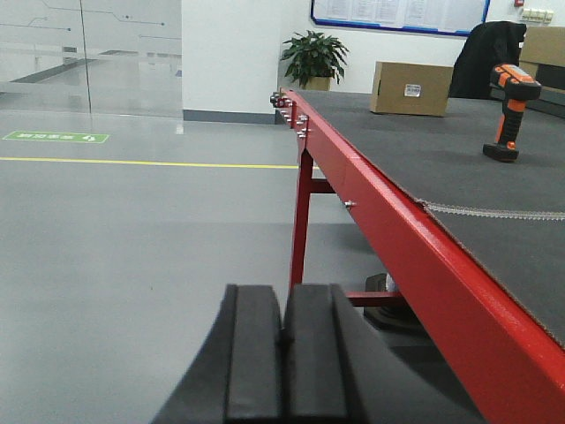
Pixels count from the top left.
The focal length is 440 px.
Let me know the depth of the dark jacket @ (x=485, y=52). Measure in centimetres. 218.8 centimetres.
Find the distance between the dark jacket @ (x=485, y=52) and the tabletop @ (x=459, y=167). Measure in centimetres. 163.9 centimetres.
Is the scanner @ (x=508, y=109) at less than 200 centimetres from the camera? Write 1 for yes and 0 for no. 1
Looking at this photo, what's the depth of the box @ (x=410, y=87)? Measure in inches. 53.2 inches.
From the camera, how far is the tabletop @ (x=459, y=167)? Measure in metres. 0.845 metres.
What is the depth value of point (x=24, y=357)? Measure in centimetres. 135.6 centimetres.
